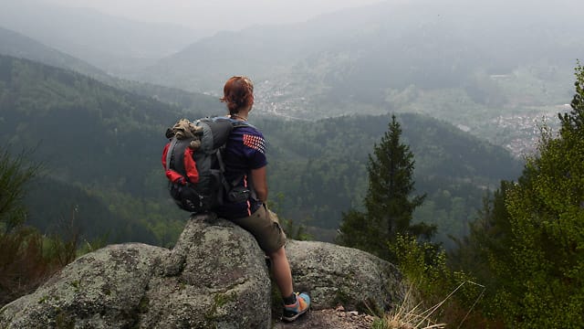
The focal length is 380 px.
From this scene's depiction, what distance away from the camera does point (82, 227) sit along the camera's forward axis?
22.5 feet

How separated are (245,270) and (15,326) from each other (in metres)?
2.65

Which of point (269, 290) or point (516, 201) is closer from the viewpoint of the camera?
point (269, 290)

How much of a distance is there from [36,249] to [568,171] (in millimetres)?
10121

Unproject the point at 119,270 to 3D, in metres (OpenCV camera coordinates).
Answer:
(-2.28, 1.39, 5.05)

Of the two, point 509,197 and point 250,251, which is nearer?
point 250,251

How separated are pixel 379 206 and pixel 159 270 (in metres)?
20.4

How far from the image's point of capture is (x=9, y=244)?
6.14 meters

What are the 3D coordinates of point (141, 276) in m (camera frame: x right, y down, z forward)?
(-2.00, 1.49, 5.11)

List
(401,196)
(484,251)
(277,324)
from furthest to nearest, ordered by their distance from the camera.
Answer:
1. (401,196)
2. (484,251)
3. (277,324)

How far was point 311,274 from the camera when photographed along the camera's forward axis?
20.9 feet

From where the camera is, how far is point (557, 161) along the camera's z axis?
25.0 ft

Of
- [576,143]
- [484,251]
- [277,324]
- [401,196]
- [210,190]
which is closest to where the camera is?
[210,190]

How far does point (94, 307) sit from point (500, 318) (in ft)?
24.1

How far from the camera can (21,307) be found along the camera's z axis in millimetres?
4621

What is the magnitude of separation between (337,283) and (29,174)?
5.27m

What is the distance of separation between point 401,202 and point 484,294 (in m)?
11.3

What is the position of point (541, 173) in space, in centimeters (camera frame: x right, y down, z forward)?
(522, 18, 802)

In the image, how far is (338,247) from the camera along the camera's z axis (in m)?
7.14

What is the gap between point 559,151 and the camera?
748 centimetres

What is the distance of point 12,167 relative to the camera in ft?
20.1

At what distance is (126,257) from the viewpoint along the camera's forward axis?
17.2ft

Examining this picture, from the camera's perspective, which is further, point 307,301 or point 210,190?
point 307,301
